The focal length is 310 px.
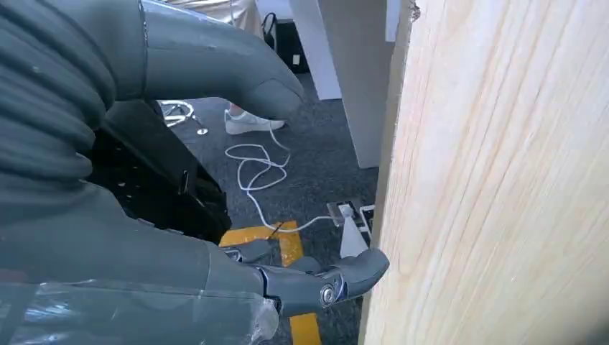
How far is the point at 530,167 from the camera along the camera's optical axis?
8.52 inches

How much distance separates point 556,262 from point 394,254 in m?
0.173

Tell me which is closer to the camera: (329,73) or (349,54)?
(349,54)

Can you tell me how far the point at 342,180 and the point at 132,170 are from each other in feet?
3.093

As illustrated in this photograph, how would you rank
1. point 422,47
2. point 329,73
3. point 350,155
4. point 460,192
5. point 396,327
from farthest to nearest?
point 329,73, point 350,155, point 396,327, point 460,192, point 422,47

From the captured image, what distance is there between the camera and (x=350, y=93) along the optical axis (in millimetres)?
1099

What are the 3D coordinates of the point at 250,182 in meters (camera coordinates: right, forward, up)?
(-0.215, 1.224, -0.032)

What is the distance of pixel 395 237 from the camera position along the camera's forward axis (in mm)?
241

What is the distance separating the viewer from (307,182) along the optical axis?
1.232m

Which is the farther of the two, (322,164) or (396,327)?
(322,164)

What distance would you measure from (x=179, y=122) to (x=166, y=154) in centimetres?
133.0

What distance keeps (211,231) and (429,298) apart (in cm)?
29.9

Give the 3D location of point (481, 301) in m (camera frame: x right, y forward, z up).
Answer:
(0.182, 0.317, -0.131)

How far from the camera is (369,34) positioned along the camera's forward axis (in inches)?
38.19

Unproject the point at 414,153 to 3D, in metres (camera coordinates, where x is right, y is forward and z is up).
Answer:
(0.069, 0.197, 0.014)

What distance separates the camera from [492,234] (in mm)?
255

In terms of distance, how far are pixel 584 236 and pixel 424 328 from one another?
0.174 m

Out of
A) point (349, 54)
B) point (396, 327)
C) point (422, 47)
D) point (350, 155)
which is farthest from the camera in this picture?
point (350, 155)

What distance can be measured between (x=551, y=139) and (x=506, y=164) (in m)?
0.031

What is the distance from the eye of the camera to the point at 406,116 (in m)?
0.182

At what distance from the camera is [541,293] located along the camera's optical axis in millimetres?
325

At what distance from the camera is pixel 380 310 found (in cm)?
30.2

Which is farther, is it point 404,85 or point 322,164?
point 322,164
